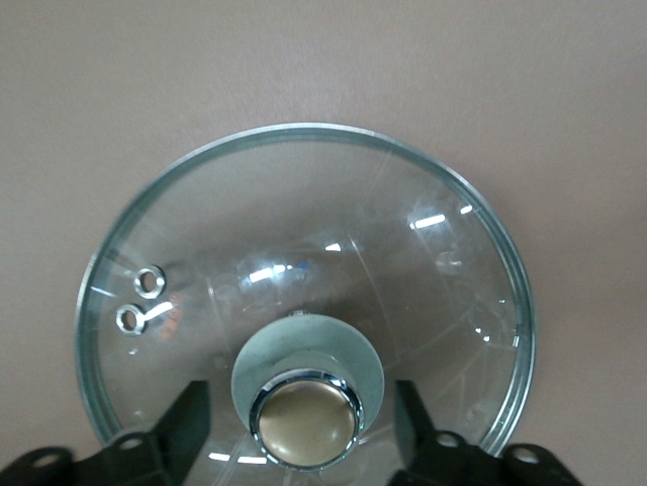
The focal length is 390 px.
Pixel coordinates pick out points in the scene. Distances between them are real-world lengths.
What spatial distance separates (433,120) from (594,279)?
12.5 centimetres

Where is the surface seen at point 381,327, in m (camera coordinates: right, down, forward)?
(0.030, 0.043, 0.211)

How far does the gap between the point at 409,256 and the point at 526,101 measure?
9.7 cm

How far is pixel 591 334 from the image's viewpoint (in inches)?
8.56

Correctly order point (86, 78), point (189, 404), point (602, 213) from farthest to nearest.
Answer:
1. point (602, 213)
2. point (86, 78)
3. point (189, 404)

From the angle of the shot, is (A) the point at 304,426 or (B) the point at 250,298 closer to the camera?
(A) the point at 304,426

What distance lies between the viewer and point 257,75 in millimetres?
187

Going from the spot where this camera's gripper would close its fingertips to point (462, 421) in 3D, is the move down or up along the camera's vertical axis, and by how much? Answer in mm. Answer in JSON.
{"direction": "down", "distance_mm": 37}

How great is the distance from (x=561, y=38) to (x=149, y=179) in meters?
0.214

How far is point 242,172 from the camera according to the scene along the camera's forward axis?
0.637 feet

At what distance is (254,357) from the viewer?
182mm

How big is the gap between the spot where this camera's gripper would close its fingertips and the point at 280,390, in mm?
16

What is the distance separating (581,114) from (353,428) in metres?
0.188

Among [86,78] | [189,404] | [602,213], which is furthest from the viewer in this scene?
[602,213]

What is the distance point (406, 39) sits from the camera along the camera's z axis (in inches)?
7.38

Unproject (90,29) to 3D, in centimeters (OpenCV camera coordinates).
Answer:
(-11.0, -10.1, 18.0)

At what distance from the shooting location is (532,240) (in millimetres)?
207

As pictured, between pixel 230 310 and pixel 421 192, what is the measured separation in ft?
0.380

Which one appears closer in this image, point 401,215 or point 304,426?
point 304,426

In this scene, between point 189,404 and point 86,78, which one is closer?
point 189,404

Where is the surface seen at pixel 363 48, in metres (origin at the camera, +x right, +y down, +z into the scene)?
(0.018, -0.096, 0.187)

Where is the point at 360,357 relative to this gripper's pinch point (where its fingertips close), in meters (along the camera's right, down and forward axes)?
(0.026, -0.011, 0.018)

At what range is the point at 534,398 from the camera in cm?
22.2

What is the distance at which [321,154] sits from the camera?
195 mm

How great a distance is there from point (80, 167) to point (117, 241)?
0.130ft

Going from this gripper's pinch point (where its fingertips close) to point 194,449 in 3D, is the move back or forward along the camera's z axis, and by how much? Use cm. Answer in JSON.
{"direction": "back", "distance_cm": 2.5}

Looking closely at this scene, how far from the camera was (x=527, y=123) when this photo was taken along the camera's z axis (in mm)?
197
